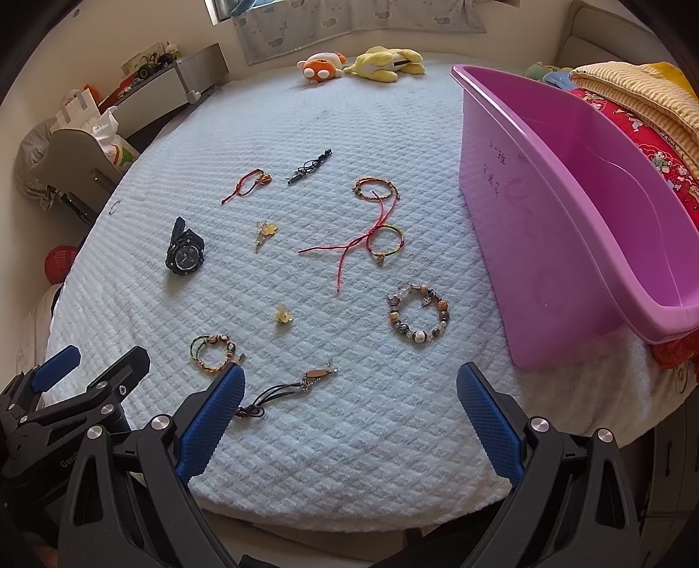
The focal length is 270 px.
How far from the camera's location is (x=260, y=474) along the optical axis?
218mm

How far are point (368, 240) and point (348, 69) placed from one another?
0.78 meters

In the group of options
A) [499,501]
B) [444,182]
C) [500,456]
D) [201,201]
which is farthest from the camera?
[201,201]

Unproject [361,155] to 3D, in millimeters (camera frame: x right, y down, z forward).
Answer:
(18, -250, 423)

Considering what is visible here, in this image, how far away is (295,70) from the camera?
822 millimetres

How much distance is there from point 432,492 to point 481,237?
0.29 metres

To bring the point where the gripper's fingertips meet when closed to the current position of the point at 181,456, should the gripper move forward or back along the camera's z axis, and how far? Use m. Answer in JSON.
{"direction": "back", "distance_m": 0.071}

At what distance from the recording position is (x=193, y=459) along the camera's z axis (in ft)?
0.21

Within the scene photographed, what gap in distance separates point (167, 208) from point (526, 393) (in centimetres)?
67.3

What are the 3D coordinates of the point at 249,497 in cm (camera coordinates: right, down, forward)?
(-10.6, 20.8, 20.7)

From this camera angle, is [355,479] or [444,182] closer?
[355,479]

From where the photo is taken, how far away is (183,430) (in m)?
0.07

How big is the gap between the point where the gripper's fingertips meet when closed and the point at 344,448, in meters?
0.14

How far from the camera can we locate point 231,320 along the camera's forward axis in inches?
11.88

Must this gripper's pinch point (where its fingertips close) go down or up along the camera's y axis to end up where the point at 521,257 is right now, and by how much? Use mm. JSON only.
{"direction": "up", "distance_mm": 71}

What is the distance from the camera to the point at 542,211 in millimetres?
143

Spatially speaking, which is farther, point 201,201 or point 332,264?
point 201,201

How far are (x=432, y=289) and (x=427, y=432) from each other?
0.16 meters

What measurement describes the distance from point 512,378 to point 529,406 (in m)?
0.04

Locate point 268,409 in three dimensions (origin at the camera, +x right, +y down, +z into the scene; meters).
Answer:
(-0.084, 0.114, 0.249)

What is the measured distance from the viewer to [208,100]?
80.7cm

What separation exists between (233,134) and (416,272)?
607 mm

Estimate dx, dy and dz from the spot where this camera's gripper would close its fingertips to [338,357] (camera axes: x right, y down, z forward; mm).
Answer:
(-14, 24, 139)

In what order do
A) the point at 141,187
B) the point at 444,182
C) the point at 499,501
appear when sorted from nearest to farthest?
the point at 499,501 → the point at 444,182 → the point at 141,187

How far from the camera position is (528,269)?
0.18 metres

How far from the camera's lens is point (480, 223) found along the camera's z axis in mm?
291

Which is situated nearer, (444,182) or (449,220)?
(449,220)
